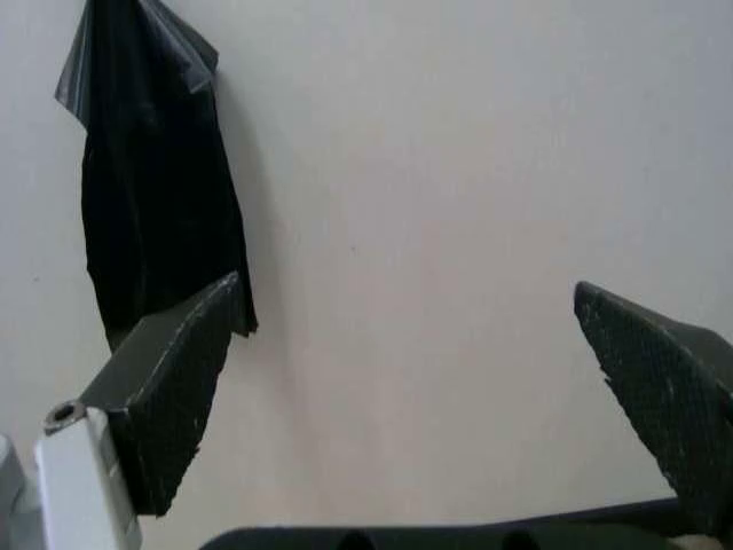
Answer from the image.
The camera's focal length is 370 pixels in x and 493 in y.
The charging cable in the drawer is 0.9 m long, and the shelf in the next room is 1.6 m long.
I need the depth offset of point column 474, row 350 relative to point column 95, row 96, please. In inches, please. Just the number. 5
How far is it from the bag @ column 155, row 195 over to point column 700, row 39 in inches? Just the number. 26
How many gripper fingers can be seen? Two fingers
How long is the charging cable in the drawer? The charging cable is 0.9 m long.
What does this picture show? It shows a gripper's dark fingers over a pale surface, with a strip of shiny black plastic on the left.
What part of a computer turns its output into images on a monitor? The graphics card (GPU)
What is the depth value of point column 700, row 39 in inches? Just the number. 17
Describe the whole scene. A piece of shiny black plastic, which looks like part of a bag, lies on a plain pale surface at the left. Dark, textured gripper fingers reach in from the sides, and the surface between them is mostly empty.
